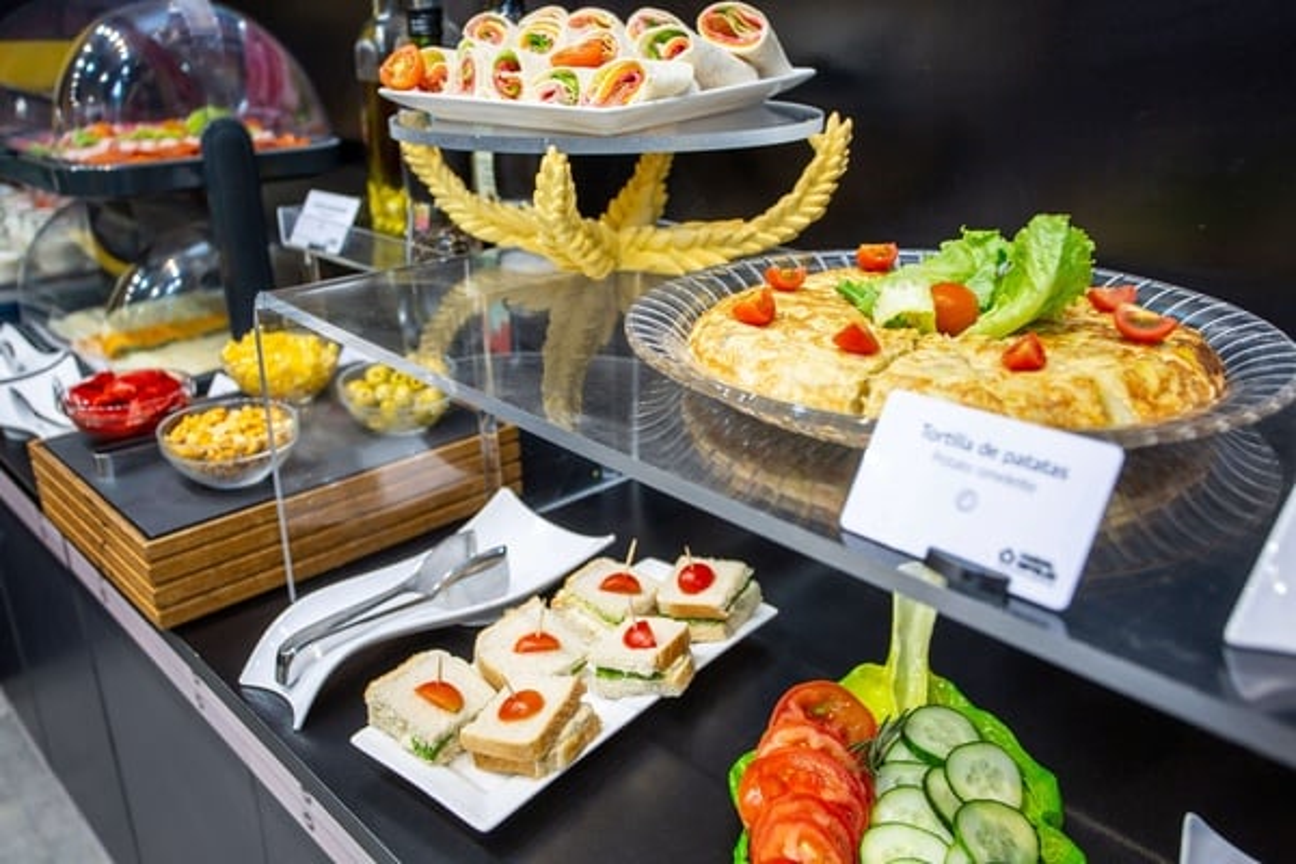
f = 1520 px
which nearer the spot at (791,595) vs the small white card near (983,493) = small white card near (983,493)
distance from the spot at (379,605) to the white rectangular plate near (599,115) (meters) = 0.360
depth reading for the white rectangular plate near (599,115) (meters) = 0.830
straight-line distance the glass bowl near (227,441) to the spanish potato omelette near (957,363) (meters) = 0.571
